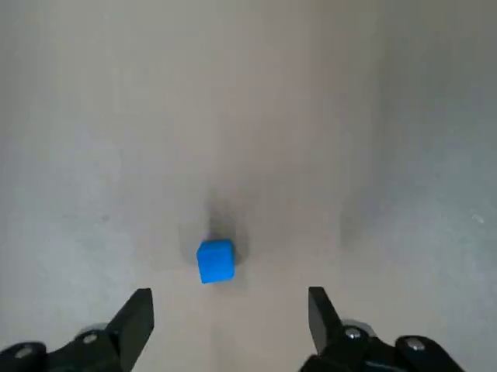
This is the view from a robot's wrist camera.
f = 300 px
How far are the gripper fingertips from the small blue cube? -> 2.6 cm.
